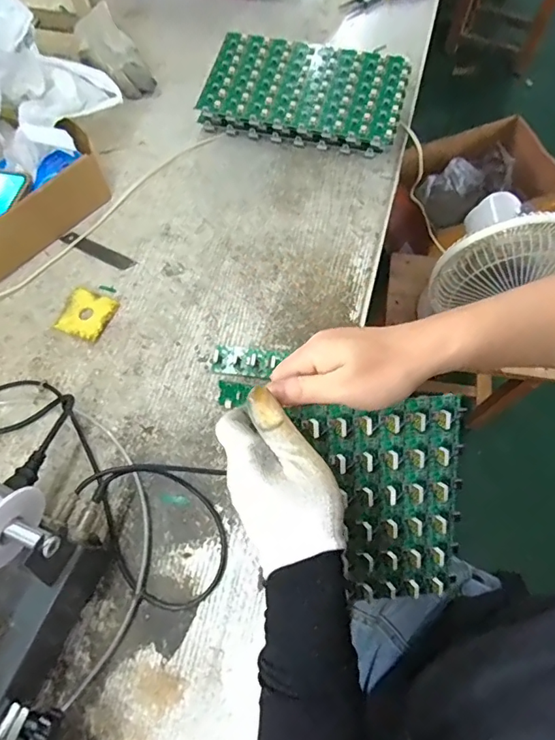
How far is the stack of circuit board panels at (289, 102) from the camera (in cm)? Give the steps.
Edges: (206, 79), (401, 108)
Real size: about 25.4 cm
Size in the image = sqrt((401 - 206)^2 + (108 - 79)^2) = 197 px
Focal length: about 480 px
Distance from the camera = focal length * real size / size in the image = 480 * 25.4 / 197 = 61.9 cm
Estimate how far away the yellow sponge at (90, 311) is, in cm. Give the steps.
Edges: (100, 293), (75, 337)
Real size: about 5.8 cm
Size in the image = sqrt((100 - 75)^2 + (337 - 293)^2) = 51 px
Distance from the camera = focal length * real size / size in the image = 480 * 5.8 / 51 = 54.6 cm
